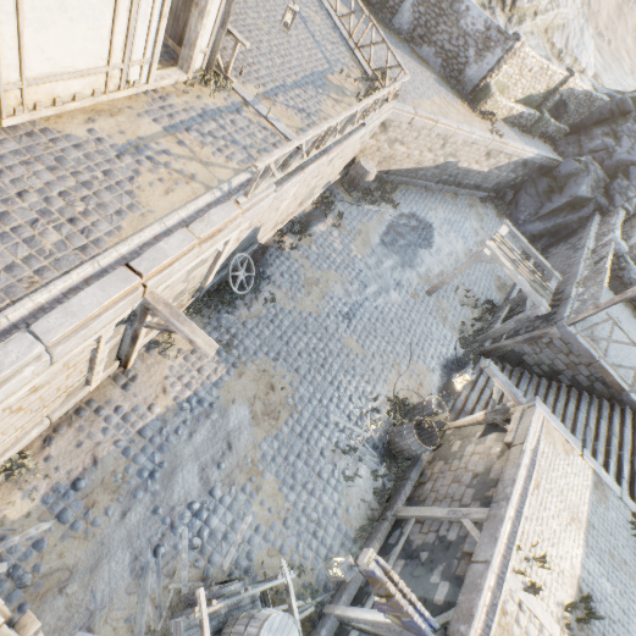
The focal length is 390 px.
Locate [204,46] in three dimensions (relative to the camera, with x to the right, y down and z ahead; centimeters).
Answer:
(-276, -651, 935)

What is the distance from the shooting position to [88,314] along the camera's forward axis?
5.34 meters

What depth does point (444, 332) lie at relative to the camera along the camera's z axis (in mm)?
15763

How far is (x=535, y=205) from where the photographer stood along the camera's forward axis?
81.4 ft

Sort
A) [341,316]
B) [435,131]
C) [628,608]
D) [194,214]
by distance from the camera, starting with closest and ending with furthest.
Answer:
[194,214] < [628,608] < [341,316] < [435,131]

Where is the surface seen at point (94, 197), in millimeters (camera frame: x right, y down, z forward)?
(-3869, -2077, 6516)

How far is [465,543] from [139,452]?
22.7 ft

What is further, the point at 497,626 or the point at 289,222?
the point at 289,222

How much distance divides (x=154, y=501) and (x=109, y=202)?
581cm

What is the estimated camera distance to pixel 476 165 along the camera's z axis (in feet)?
71.1

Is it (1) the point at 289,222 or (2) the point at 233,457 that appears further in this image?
(1) the point at 289,222

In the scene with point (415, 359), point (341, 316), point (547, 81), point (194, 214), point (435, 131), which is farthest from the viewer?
point (547, 81)

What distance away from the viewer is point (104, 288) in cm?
566

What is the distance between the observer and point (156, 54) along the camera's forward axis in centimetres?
807

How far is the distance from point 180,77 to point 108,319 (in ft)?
22.2

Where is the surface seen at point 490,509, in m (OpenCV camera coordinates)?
(3.48, 3.93, 8.19)

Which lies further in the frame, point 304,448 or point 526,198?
point 526,198

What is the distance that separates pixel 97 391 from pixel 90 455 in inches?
52.9

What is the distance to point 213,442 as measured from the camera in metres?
8.79

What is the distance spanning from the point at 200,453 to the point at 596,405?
1326 centimetres

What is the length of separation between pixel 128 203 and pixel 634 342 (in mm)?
14720

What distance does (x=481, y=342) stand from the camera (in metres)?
16.1

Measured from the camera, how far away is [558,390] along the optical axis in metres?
14.6
